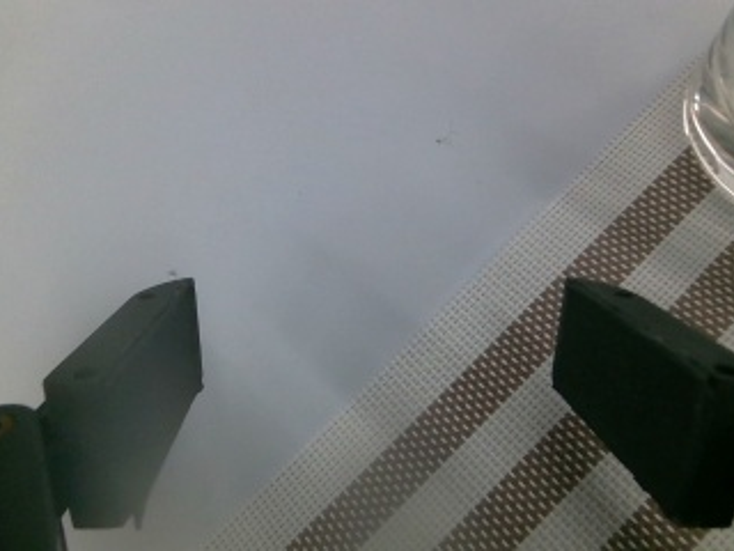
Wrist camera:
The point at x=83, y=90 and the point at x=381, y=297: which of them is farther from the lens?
The point at x=83, y=90.
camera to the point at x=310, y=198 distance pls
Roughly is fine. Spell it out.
One hundred forty-six millimetres.
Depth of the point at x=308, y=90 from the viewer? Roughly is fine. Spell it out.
One hundred fifty-eight millimetres.
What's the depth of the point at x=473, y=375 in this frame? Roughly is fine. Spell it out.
One hundred twenty-six millimetres.
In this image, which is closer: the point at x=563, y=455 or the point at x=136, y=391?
The point at x=136, y=391.
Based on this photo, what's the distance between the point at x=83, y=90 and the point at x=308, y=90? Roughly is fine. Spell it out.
Eighty-five millimetres.
